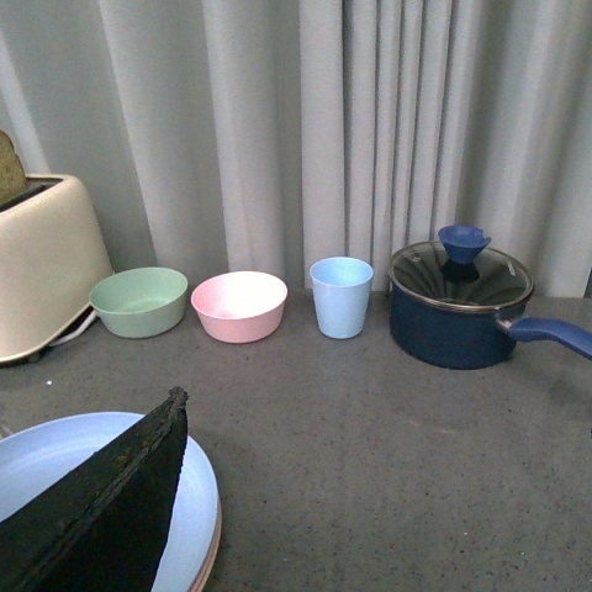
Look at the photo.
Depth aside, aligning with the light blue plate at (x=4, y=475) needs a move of 0.28 m left and 0.24 m down.
